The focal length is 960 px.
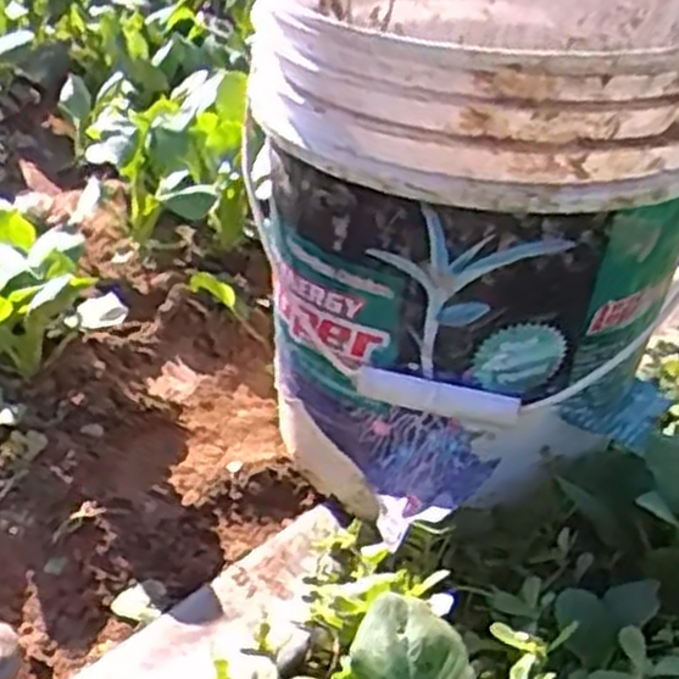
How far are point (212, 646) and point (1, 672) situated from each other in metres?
0.137

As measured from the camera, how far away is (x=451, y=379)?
62.1cm

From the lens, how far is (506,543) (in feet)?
2.103

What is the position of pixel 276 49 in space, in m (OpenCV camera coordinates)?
(-0.040, -0.176, 0.601)

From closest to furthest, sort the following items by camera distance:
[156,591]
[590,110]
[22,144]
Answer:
[590,110] < [156,591] < [22,144]

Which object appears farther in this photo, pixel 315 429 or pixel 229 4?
pixel 229 4

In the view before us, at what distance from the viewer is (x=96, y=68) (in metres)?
1.390

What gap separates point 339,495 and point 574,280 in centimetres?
25.4

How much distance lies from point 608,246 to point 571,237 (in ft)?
0.084

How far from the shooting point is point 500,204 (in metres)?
0.548

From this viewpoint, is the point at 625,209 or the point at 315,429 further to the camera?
the point at 315,429

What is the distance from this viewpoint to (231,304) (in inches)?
35.54

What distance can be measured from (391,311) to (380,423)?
92mm

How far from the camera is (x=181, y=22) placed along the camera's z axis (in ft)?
4.513

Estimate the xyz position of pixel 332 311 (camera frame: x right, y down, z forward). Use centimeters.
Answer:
(-0.5, -1.8, 64.9)

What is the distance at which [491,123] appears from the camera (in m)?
0.525

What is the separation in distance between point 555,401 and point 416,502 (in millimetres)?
108

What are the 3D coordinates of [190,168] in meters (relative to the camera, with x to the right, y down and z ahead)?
(-0.154, -0.176, 1.001)

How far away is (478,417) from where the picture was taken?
613 mm

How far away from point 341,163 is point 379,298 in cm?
9.2

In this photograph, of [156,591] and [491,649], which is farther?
[156,591]

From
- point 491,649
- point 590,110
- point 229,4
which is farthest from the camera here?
point 229,4

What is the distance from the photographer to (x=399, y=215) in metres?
0.570
